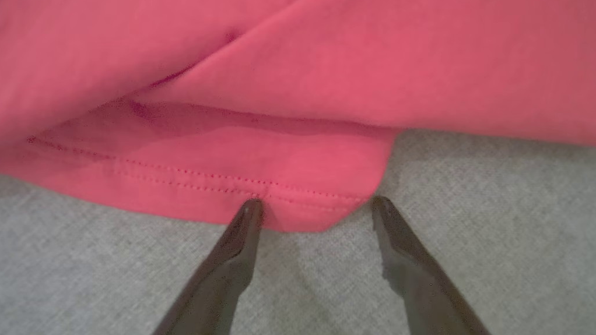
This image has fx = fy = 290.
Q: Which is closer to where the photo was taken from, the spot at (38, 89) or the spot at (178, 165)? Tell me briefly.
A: That would be the spot at (38, 89).
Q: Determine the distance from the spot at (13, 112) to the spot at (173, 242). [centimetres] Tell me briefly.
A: The distance is about 5.7 centimetres.
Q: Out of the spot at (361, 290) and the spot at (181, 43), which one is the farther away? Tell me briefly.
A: Probably the spot at (361, 290).
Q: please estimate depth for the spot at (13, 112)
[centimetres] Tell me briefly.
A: Depth: 7.9 centimetres.
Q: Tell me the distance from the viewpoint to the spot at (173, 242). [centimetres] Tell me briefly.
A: Somewhere near 9.9 centimetres.
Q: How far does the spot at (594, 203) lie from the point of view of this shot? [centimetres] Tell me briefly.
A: About 10.6 centimetres from the camera.
